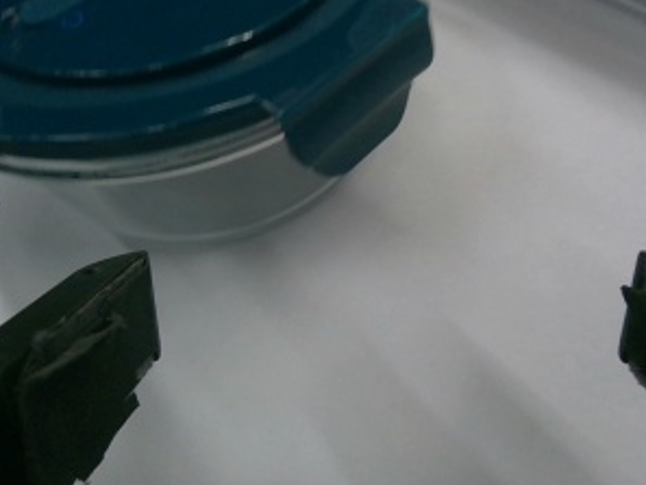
what is distance of pixel (490,420) to the camera
A) 39 mm
B) 22 mm
C) 71 mm
D) 128 mm
D)
How far back from pixel (201,331) is pixel (388,148) along the optical axis?
A) 30 mm
B) 43 mm
A)
What's the distance to pixel (288,322) from the camera position?
A) 149 mm
B) 75 mm
C) 589 mm
D) 297 mm
A)
